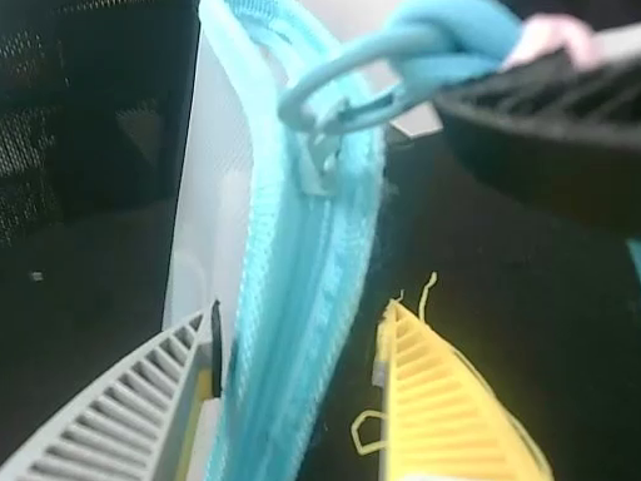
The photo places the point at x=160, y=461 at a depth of 4 inches.
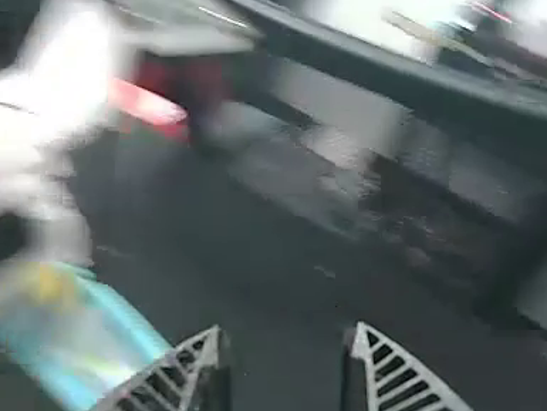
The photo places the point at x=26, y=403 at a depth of 15 inches.
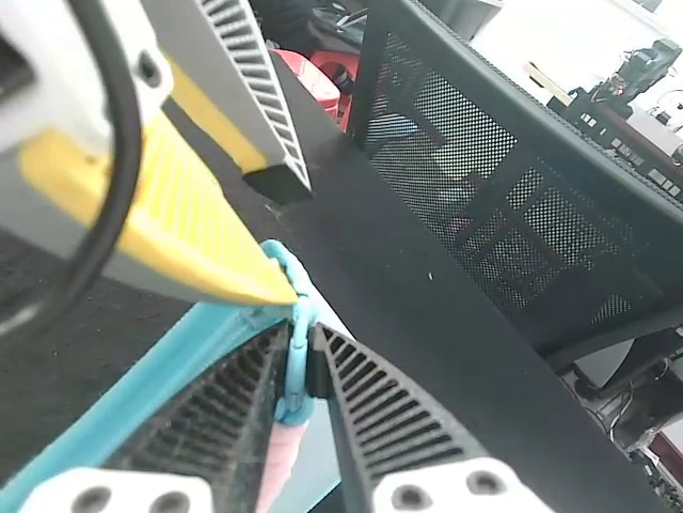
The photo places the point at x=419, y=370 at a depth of 16 inches.
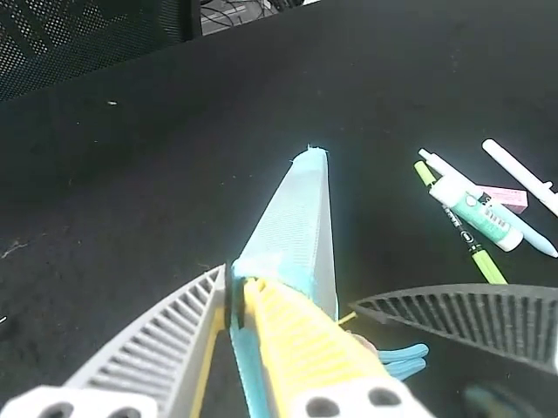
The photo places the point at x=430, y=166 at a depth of 14 inches.
